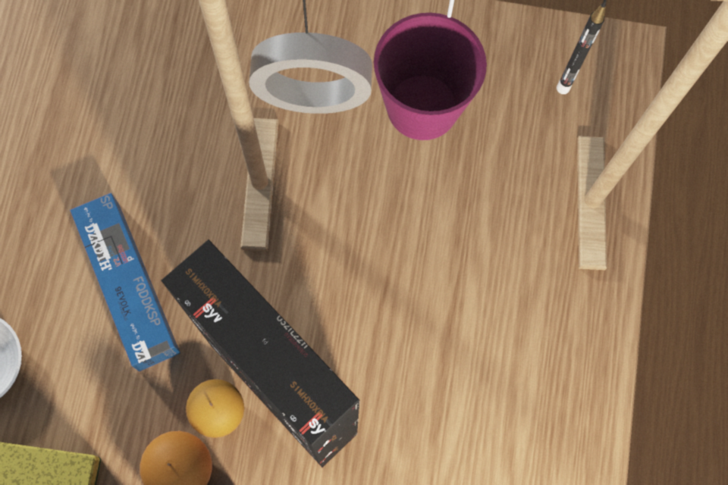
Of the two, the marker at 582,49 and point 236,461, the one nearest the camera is the marker at 582,49.
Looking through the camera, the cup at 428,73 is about 79.5 cm away.
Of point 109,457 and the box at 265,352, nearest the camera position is the box at 265,352.
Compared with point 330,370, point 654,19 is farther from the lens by 147.0 cm.
